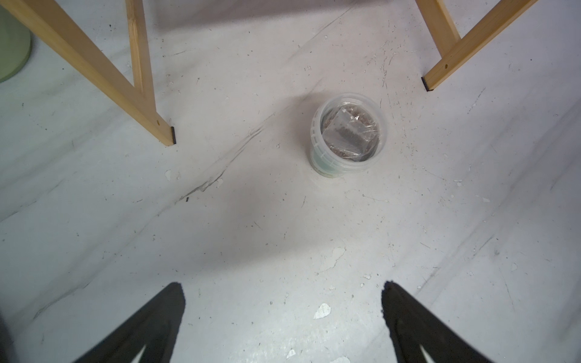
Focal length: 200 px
deeper object, the spot at column 369, row 49 vs the spot at column 242, row 136 = the spot at column 369, row 49
the spot at column 220, row 175 depth from viewpoint = 0.23 meters
line length the spot at column 242, row 136 to the spot at column 62, row 159 = 0.19 meters
